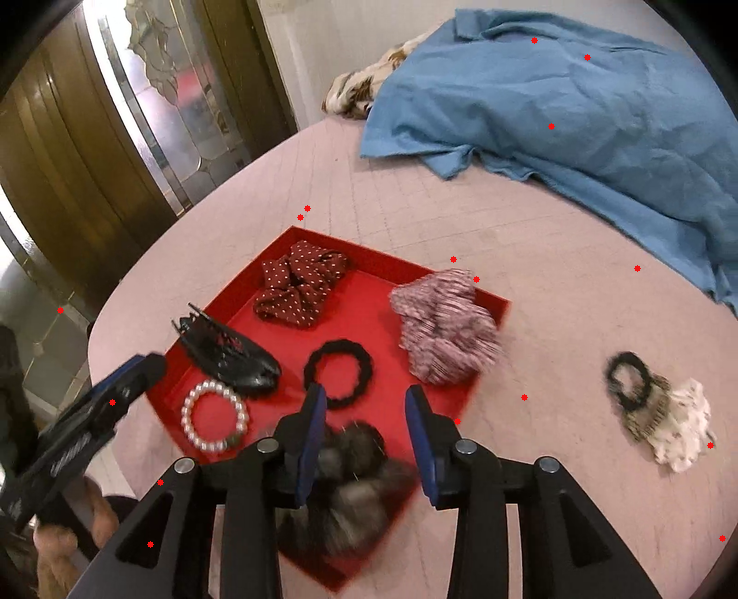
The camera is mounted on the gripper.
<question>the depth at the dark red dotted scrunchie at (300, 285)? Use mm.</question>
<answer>241 mm</answer>
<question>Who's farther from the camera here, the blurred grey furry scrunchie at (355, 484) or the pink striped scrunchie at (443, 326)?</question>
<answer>the pink striped scrunchie</answer>
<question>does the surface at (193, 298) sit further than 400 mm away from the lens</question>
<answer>no</answer>
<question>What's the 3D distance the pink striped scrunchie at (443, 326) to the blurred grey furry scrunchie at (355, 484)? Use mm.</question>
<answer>112 mm</answer>
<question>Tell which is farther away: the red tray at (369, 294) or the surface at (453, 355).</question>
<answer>the red tray at (369, 294)</answer>
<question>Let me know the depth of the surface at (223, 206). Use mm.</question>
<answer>450 mm</answer>
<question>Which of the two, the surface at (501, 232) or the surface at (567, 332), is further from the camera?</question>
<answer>the surface at (501, 232)</answer>
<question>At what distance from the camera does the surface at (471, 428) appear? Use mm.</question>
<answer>180 mm</answer>
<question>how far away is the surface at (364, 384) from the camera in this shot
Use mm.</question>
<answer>202 mm</answer>
